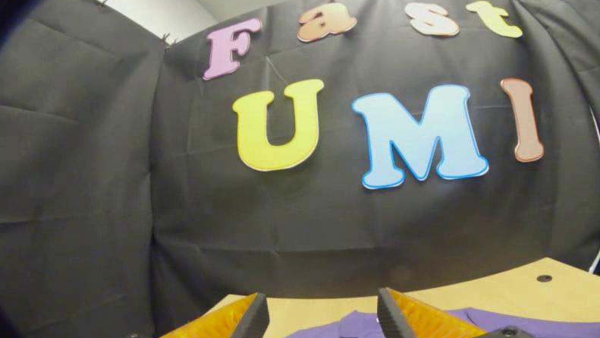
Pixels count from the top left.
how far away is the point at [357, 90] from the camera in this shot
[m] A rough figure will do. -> 0.77 meters, roughly.
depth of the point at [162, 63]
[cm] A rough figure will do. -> I'd estimate 117 centimeters.
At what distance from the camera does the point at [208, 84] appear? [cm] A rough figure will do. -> Close to 102 centimeters.
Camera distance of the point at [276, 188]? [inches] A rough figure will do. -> I'd estimate 31 inches.
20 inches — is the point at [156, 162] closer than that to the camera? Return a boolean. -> False
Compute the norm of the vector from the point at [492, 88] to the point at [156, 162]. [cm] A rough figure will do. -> The distance is about 144 centimeters.
